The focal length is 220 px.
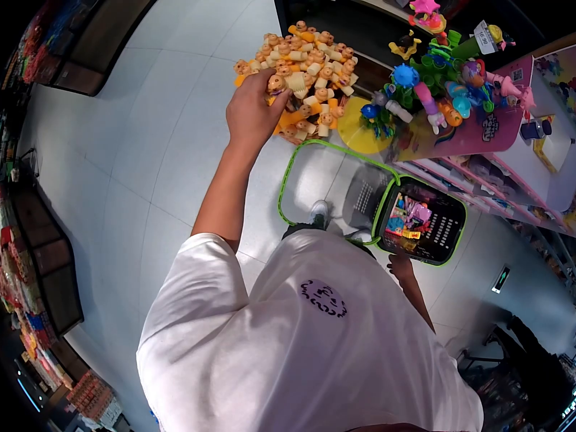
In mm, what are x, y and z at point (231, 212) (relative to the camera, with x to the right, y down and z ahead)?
(-94, -5, 359)

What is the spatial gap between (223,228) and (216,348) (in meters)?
0.215

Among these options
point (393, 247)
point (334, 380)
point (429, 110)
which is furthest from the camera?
point (393, 247)

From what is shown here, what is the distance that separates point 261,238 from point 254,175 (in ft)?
1.320

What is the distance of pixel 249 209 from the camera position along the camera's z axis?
55.63 inches

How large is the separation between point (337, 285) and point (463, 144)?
2.042 feet

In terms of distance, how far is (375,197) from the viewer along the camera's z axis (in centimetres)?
129.4

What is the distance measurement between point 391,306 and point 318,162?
1119mm

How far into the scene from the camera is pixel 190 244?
336 mm

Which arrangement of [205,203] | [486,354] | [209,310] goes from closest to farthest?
[209,310], [205,203], [486,354]

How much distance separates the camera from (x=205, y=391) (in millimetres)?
134

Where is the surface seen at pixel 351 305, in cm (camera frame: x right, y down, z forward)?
(8.6, 12.5, 28.3)

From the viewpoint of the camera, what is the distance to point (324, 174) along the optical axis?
4.319 ft

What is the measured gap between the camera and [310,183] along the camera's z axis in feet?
4.376

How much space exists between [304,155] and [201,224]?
105.2 cm

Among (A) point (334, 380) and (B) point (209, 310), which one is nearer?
(A) point (334, 380)

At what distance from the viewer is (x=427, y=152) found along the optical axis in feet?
2.464

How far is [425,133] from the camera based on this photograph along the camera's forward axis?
0.781 metres

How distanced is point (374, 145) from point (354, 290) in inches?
44.35

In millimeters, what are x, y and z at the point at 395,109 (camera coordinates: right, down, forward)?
(347, -354, 607)

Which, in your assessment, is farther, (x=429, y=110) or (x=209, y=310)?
(x=429, y=110)

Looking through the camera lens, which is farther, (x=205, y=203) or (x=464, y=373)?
(x=464, y=373)

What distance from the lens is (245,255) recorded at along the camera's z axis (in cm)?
141.2
